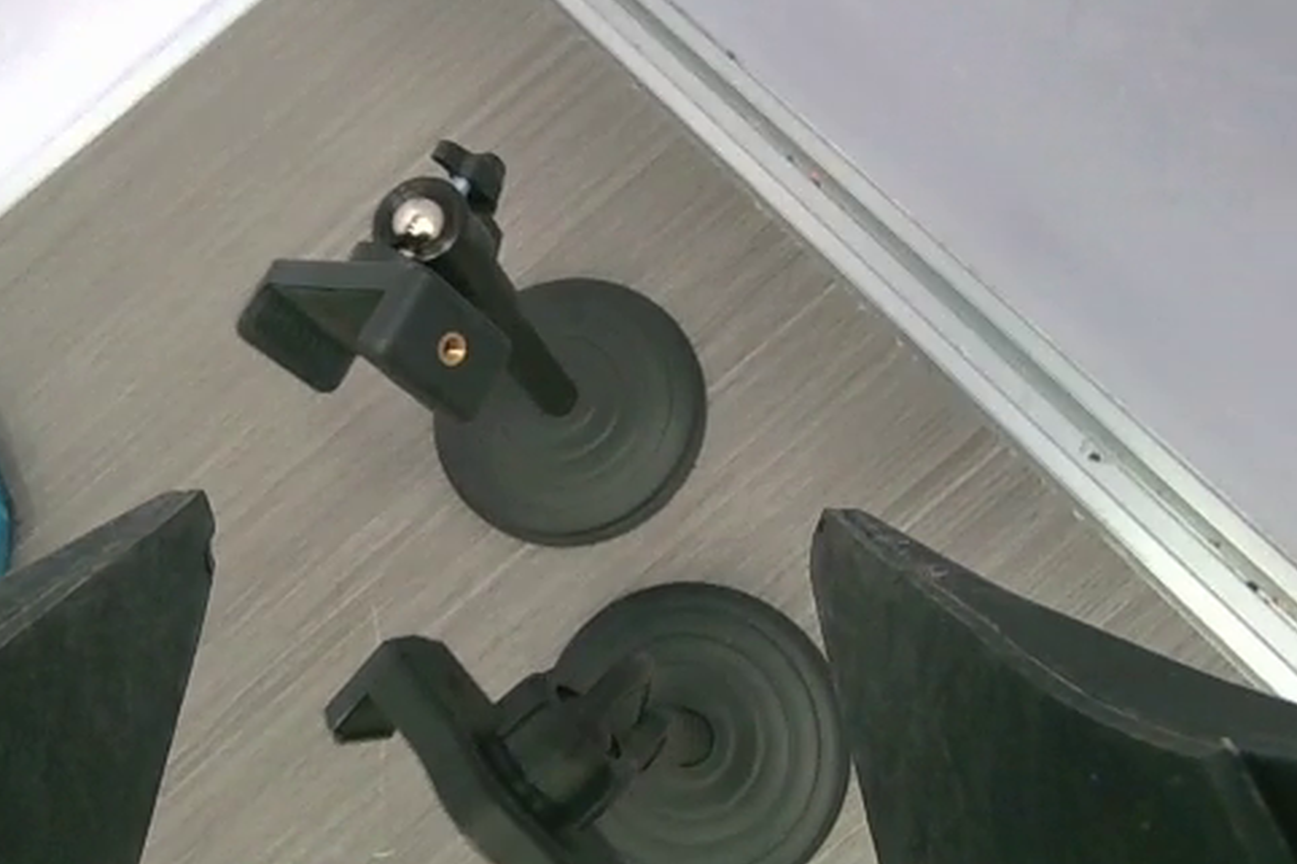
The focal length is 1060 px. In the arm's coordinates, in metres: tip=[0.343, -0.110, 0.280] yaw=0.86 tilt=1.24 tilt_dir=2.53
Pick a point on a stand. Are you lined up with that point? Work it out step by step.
Stand: pixel (566, 391)
Where the gripper would land if lowered vertically: (710, 685)
Offset right in the image ≈ -0.047 m
Offset up in the image ≈ 0.108 m
Image right, in the arm's axes = (cos(yaw), sin(yaw)) = (cos(0.86), sin(0.86)) = (0.652, 0.758)
Image up, in the arm's axes = (-sin(yaw), cos(yaw)) = (-0.758, 0.652)
Move = offset right * image right + offset up * image up = -0.047 * (0.652, 0.758) + 0.108 * (-0.758, 0.652) = (-0.113, 0.035) m
New position = tip + move = (0.343, -0.110) + (-0.113, 0.035) = (0.230, -0.075) m
Distance to move = sqrt((-0.113)^2 + 0.035^2) = 0.118 m
Lined up (within 0.02 m)? 0.118 >= 0.02, so no
